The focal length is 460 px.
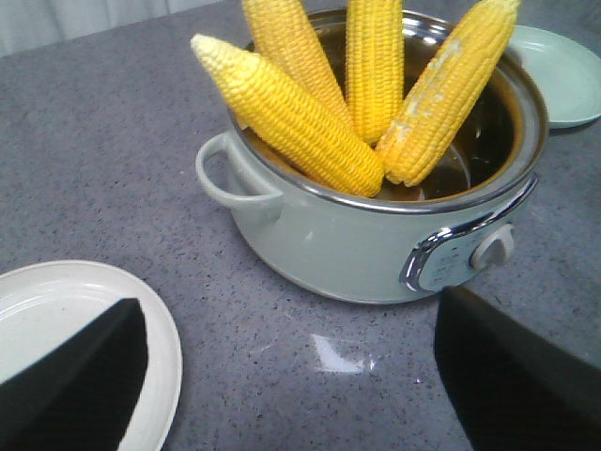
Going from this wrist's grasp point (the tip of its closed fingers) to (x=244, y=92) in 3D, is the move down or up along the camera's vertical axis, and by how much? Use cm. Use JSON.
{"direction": "up", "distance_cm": 10.1}

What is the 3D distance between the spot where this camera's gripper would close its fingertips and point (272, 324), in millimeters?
269

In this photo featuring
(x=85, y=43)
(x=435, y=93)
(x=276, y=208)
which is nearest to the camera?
(x=276, y=208)

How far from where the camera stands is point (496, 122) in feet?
1.256

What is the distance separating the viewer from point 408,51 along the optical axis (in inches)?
16.93

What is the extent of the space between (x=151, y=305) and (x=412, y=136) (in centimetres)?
24.3

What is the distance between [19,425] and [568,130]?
0.614 metres

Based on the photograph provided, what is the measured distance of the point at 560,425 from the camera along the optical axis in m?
0.071

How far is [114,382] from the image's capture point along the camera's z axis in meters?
0.099

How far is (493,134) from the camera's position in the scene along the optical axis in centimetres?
38.6

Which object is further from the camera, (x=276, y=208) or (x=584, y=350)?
(x=584, y=350)

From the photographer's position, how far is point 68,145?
0.502m

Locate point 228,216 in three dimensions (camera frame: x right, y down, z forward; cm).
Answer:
(-6.2, 1.1, 44.9)

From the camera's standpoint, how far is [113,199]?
45.6cm

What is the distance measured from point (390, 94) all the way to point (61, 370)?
0.362 m

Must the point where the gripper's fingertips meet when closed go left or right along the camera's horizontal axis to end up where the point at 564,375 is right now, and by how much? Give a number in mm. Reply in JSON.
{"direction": "right", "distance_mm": 45}

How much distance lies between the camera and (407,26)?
422mm

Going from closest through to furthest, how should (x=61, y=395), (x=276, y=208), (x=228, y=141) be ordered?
1. (x=61, y=395)
2. (x=276, y=208)
3. (x=228, y=141)

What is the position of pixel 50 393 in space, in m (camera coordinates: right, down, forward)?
(-0.039, 0.030, 0.076)

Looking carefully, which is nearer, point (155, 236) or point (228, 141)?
point (228, 141)

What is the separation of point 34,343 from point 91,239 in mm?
104

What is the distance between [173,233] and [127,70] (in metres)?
0.271

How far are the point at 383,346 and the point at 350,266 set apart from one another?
90mm

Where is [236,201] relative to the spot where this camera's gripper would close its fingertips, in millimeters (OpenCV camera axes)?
(-36, -32, 178)

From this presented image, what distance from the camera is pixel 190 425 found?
1.082 feet

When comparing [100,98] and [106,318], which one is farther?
[100,98]

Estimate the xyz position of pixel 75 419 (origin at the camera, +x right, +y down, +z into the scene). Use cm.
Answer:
(-3.8, 3.8, 8.3)
